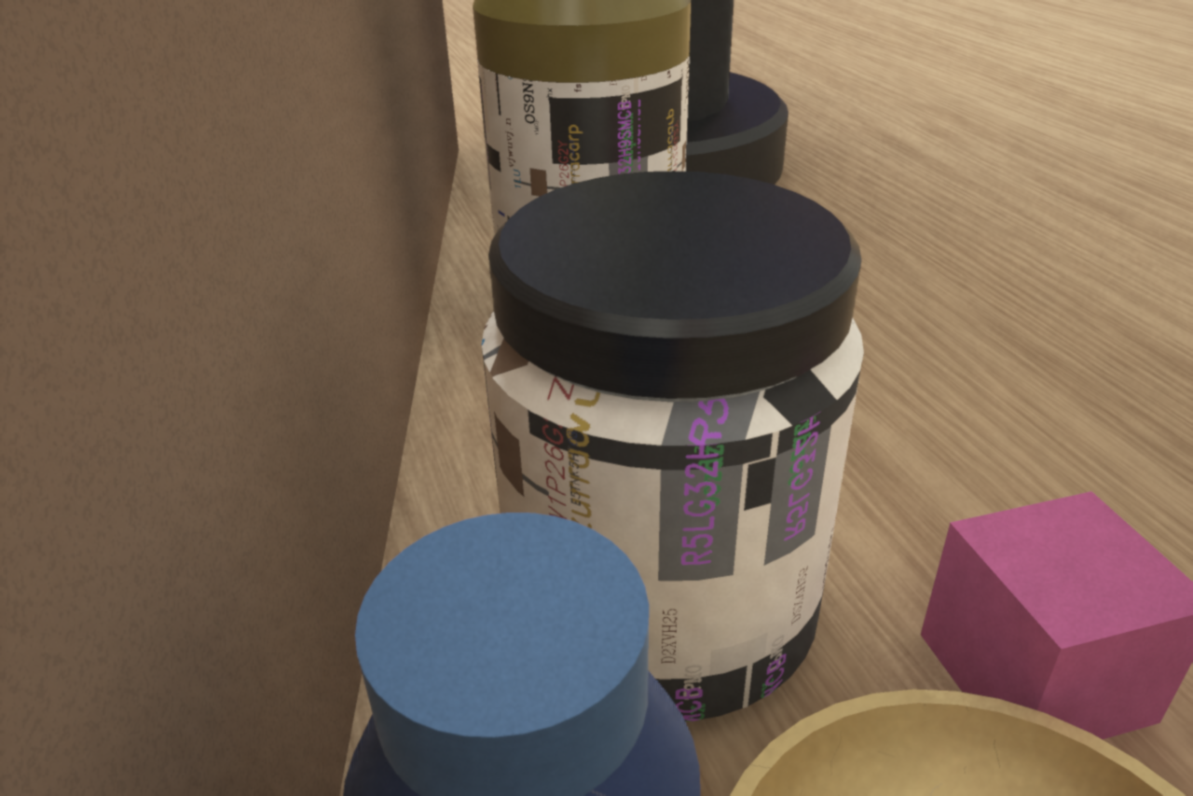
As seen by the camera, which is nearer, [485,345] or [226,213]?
[226,213]

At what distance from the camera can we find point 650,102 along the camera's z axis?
0.265m

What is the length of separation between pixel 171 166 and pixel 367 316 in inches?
4.49

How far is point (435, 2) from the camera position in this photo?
0.412m

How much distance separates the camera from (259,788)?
0.440 ft

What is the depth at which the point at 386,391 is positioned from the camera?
24.7 cm

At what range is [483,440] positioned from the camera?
0.272 metres

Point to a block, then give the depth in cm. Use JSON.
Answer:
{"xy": [1062, 614], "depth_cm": 16.7}

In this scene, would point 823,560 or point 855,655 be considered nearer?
point 823,560

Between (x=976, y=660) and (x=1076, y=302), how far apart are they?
0.645ft

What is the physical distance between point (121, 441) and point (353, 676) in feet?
0.364

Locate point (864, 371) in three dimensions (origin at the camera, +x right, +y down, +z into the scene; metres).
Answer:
(0.088, -0.009, 0.298)

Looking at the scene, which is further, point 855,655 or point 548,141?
point 548,141

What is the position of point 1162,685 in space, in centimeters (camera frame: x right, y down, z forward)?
(11.1, 5.6, 17.9)

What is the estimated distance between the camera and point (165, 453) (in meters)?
0.108

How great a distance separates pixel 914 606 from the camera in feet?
0.705

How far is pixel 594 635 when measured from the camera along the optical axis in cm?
9.1

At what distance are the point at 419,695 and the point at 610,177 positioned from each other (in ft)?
0.408
